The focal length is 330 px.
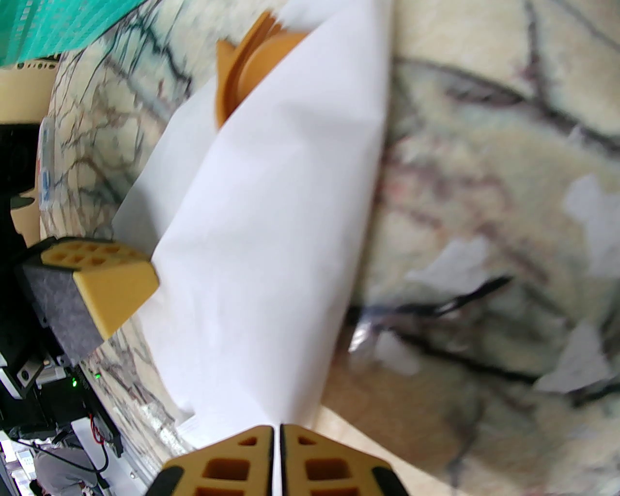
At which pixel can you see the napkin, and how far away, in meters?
(271, 218), 0.088 meters

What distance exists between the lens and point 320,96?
76mm

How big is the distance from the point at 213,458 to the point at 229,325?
50 millimetres

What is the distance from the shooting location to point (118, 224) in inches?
7.12

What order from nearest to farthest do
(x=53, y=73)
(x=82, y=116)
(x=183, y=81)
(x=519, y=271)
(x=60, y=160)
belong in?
1. (x=519, y=271)
2. (x=183, y=81)
3. (x=82, y=116)
4. (x=60, y=160)
5. (x=53, y=73)

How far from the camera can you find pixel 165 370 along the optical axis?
168 mm

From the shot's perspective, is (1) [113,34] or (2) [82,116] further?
(2) [82,116]

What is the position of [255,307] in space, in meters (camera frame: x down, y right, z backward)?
(0.017, -0.007, -0.097)

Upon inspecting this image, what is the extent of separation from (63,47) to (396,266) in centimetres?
31.4

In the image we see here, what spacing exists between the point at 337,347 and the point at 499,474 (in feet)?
0.238

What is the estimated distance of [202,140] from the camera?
11.9 centimetres

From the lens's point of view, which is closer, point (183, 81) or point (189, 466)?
point (189, 466)

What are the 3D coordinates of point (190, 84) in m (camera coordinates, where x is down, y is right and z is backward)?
(-0.074, -0.040, -0.127)

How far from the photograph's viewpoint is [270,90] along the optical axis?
3.22 inches

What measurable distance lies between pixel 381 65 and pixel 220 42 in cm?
7.1

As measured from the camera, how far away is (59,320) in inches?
4.94

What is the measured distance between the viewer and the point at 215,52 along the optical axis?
11.4 centimetres

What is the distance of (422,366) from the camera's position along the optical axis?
0.258 ft
